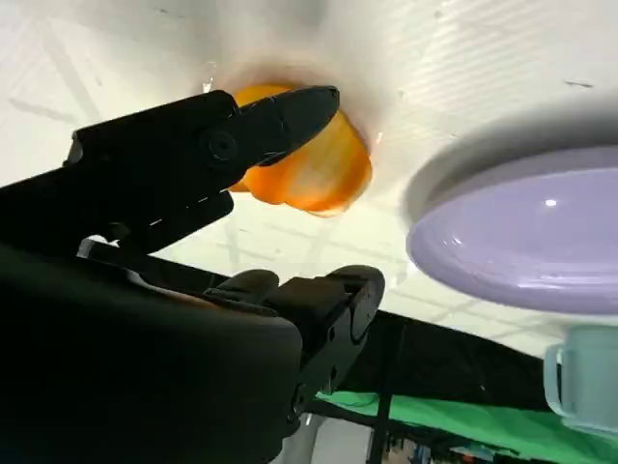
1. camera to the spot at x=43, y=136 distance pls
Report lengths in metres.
Depth: 0.294 metres.
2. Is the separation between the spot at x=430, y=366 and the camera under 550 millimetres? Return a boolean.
false
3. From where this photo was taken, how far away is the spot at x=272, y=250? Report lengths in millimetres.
392 millimetres from the camera.
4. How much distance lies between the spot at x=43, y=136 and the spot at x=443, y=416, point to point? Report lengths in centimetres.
About 86.2 centimetres, straight-line.
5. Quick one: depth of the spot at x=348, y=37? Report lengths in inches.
Close to 6.3 inches.
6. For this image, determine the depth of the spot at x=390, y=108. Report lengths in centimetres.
About 18.7 centimetres from the camera.
